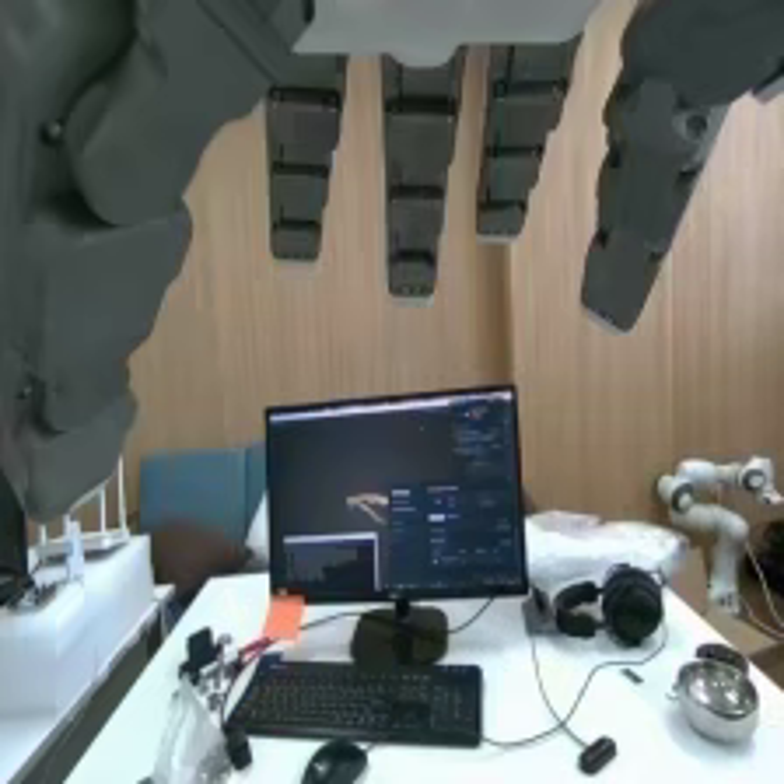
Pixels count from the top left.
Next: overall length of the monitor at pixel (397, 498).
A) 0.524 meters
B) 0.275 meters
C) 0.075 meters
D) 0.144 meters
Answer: A)
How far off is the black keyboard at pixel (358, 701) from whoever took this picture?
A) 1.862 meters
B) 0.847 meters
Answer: B)
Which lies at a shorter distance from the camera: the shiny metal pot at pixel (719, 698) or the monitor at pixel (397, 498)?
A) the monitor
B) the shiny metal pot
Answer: B)
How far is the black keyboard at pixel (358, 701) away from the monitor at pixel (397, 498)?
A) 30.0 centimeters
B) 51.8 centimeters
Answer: A)
